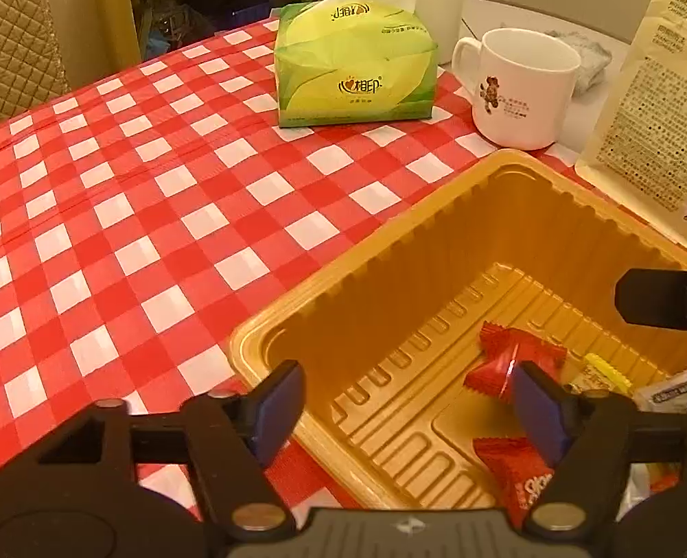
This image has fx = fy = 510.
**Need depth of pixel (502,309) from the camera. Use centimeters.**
Maybe 30.2 cm.

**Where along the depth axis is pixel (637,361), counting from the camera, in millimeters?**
Close to 271 mm.

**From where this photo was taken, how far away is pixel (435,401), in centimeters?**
26.5 cm, roughly.

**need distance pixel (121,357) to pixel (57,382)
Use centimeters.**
roughly 4.6 cm

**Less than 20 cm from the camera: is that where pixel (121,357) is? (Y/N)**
N

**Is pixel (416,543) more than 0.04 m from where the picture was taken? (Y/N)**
Y

